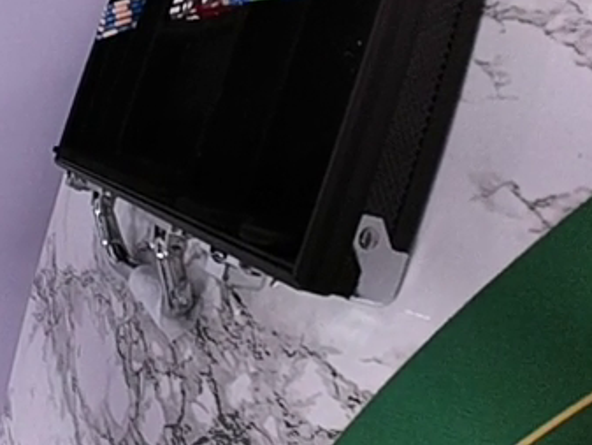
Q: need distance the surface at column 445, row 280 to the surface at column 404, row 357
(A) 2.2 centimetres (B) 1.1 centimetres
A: A
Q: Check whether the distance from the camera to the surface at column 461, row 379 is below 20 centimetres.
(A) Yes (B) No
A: A
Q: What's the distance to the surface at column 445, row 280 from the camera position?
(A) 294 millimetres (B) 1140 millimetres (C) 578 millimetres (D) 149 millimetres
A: D
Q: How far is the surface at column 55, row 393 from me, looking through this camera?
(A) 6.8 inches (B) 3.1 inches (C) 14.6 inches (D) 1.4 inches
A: C
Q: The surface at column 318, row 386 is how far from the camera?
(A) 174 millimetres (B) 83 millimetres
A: A
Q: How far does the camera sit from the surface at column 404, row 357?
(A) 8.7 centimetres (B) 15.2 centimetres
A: B
